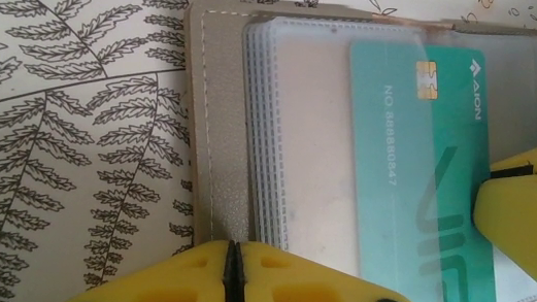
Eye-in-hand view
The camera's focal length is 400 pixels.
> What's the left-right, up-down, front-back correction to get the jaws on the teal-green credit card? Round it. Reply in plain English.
The teal-green credit card is 0.05 meters right, 0.03 meters up and 0.03 meters forward.
